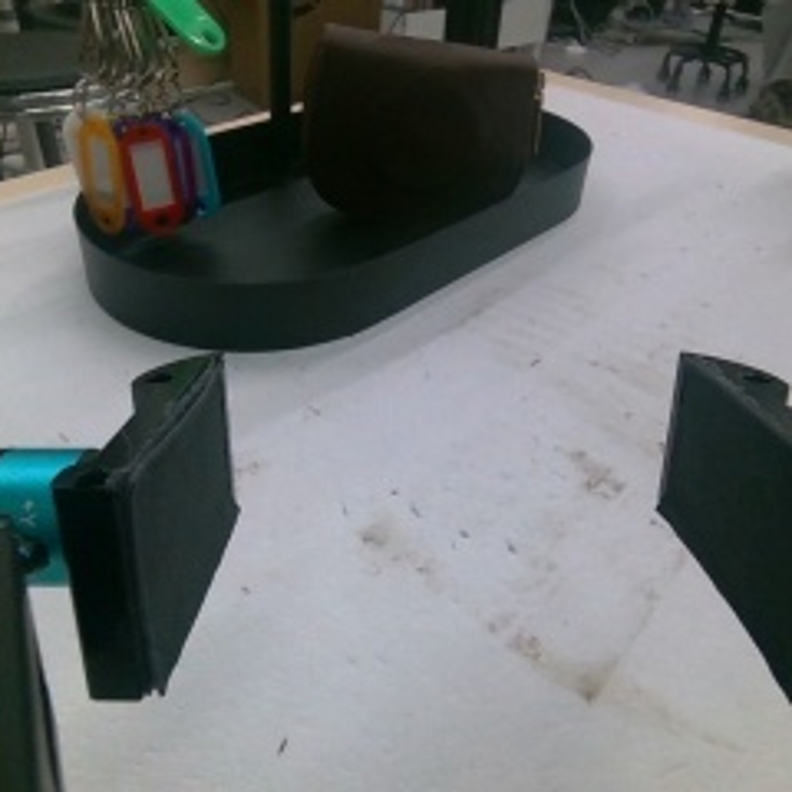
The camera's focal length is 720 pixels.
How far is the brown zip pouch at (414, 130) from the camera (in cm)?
34.0
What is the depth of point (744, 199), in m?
0.426
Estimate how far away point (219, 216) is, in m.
0.367
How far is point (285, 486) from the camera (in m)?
0.219
